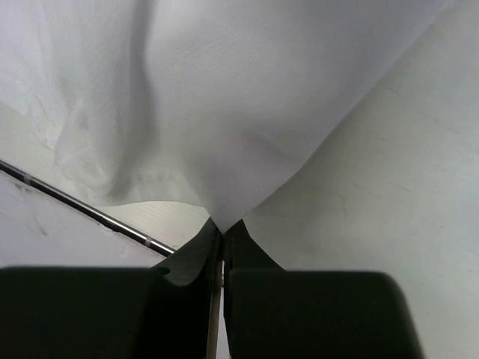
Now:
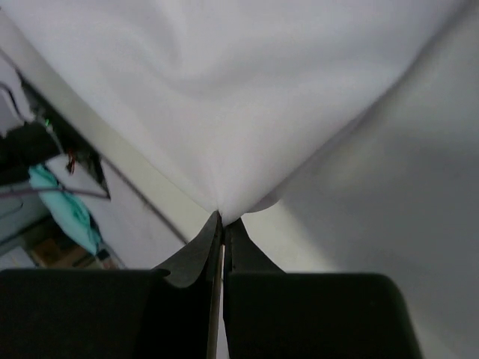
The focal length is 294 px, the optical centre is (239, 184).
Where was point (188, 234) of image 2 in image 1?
[117, 214]
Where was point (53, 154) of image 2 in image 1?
out of view
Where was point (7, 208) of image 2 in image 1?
out of view
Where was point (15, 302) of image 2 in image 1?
on the gripper
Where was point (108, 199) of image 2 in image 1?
out of view
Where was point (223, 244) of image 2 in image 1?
on the gripper
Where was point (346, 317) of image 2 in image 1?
on the gripper
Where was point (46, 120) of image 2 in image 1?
out of view
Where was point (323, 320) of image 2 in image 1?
on the gripper
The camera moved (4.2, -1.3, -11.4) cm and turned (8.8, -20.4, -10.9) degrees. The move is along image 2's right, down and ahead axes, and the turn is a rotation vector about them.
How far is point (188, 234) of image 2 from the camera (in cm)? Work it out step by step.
Match in image 1: (117, 214)
Lens distortion: small
Without the rotation = (117, 214) rotated by (-8.8, 20.4, 10.9) degrees = (219, 244)
Shift in x = 219 - 188 = 31 px
Pixels from centre = 219 - 239 = -20 px
Depth = (focal length · move right - pixels from centre · move ahead) / shift = (294 · 4.2 - (-20) · (-11.4)) / 31 = (1234.8 - 228) / 31 = 1006.8 / 31 = 32.5 cm
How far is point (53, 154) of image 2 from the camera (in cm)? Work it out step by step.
Match in image 1: out of view, so can't triangulate
Depth by eye ≈ 44.1 cm
